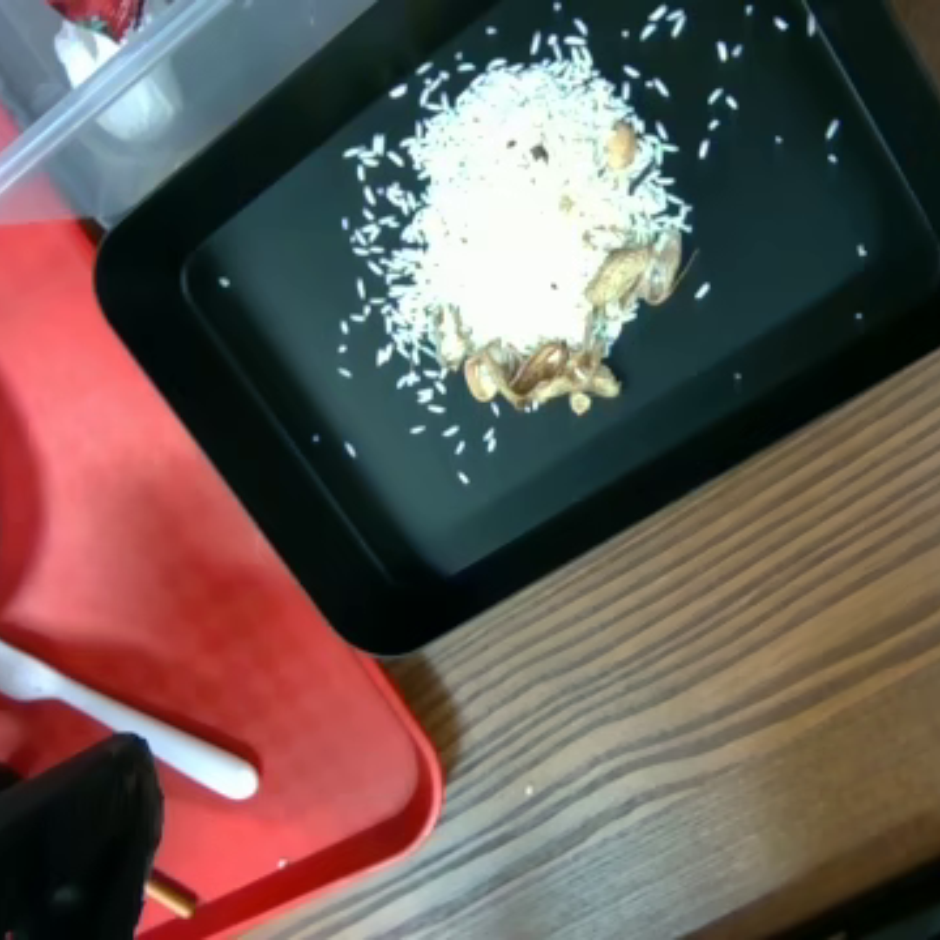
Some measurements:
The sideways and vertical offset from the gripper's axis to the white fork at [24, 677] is 0.250 m to the left and 0.177 m down.
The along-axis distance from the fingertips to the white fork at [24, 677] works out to 0.238 m.
